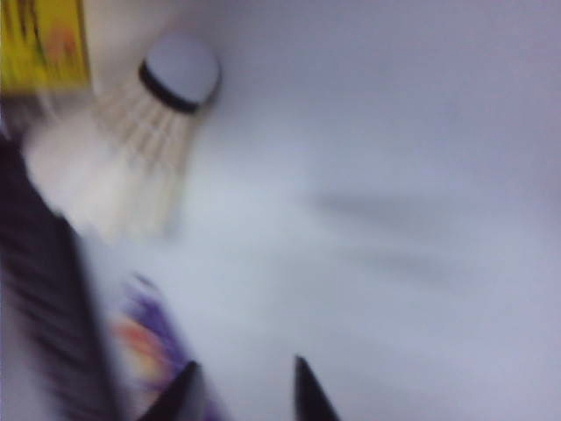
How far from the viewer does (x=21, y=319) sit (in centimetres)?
37.5

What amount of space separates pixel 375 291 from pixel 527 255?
5.1 centimetres

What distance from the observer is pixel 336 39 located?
12.8 cm

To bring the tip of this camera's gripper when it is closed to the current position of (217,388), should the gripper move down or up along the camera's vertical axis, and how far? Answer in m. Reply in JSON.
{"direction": "down", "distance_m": 0.064}

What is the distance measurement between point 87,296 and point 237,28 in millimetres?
229

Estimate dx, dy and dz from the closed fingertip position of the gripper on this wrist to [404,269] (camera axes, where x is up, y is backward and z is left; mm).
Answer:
(18, -38, -48)

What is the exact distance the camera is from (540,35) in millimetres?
95

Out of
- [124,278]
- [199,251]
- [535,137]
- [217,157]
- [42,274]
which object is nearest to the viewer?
[535,137]

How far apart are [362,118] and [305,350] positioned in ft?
0.34

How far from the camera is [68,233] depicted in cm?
28.0

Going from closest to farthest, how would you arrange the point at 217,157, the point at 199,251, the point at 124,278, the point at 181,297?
the point at 217,157
the point at 199,251
the point at 181,297
the point at 124,278

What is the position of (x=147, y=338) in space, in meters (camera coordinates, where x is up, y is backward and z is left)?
(-0.083, -0.261, 0.092)

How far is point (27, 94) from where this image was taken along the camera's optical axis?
195 millimetres

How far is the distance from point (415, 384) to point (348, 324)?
0.101ft

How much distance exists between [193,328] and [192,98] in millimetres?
136

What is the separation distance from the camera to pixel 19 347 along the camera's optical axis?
1.238 ft

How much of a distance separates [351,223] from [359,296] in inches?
1.11

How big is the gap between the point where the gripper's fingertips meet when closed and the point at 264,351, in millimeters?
104

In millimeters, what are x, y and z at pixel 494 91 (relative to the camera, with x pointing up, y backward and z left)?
(31, -104, -54)

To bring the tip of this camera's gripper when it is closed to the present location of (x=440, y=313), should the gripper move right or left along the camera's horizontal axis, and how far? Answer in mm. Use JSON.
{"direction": "right", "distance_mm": 59}

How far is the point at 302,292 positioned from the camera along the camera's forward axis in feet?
0.55

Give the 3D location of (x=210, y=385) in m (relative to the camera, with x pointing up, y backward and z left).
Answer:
(-0.103, -0.236, 0.046)

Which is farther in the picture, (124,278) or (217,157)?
(124,278)

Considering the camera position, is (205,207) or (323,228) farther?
(205,207)

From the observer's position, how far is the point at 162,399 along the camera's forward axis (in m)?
0.08

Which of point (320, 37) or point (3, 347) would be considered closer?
point (320, 37)

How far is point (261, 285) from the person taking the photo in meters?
0.18
